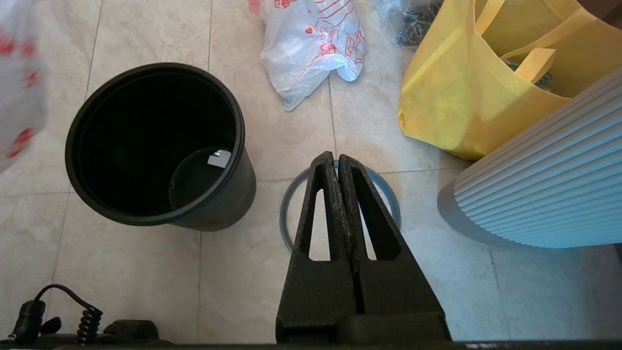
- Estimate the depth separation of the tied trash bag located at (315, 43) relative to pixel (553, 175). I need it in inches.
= 13.1
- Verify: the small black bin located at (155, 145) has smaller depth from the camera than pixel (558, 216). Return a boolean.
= False
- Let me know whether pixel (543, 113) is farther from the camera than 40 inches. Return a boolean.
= False
